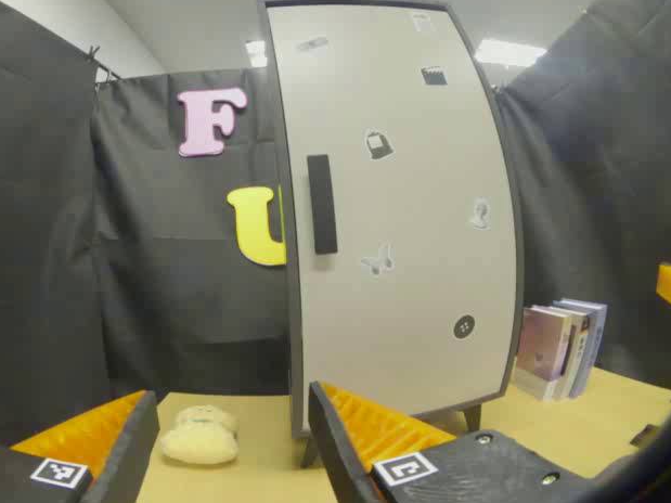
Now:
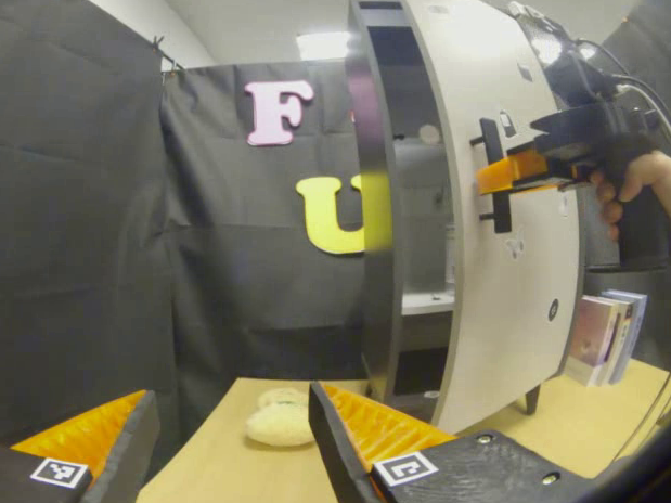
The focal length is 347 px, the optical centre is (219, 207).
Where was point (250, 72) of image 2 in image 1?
[184, 80]
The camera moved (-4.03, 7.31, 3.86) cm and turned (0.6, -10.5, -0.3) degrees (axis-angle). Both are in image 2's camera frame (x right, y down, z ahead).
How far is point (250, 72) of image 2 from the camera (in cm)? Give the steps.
Same point in image 1: (184, 80)
Lens distortion: too large to triangulate
Depth by eye ≈ 145.9 cm
